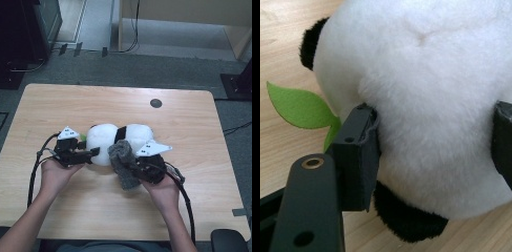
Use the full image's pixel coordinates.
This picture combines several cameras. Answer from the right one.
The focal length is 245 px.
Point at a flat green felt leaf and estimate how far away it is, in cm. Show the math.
Pixel: (300, 108)
Edges: (290, 124), (314, 93)
Size in pixels = sqrt((314 - 290)^2 + (124 - 93)^2) = 39 px
Actual size ≈ 3.0 cm
Distance from the camera = focal length * actual size / size in pixels = 245 * 3.0 / 39 = 18.8 cm
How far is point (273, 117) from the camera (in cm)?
16.7
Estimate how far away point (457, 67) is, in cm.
9.0
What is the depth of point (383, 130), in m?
0.09
